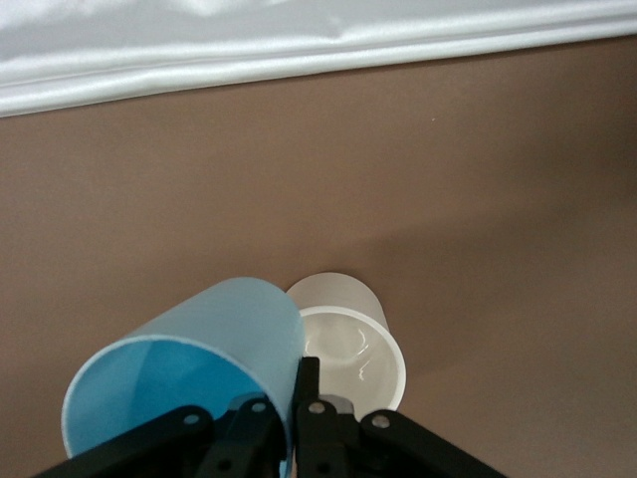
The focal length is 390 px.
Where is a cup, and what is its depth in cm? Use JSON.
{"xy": [189, 369], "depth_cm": 17.9}
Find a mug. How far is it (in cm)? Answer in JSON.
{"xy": [348, 344], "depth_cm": 30.6}
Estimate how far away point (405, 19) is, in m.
0.26
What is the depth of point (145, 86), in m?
0.28
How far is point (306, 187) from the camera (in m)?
0.29
